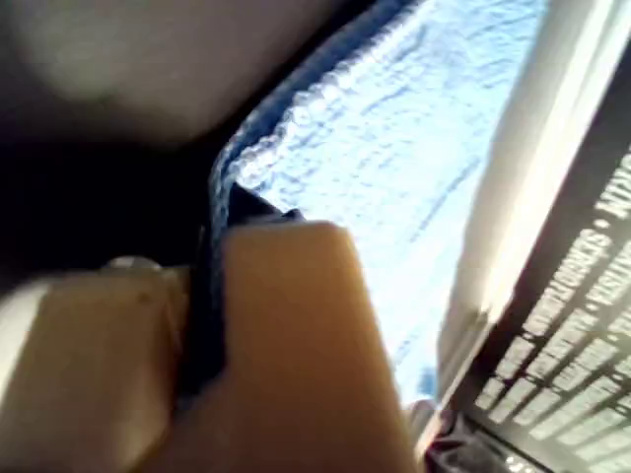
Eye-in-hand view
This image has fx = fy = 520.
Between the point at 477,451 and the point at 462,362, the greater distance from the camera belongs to the point at 477,451.
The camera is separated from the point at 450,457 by 1159 mm.
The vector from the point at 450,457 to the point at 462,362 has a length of 609 mm.
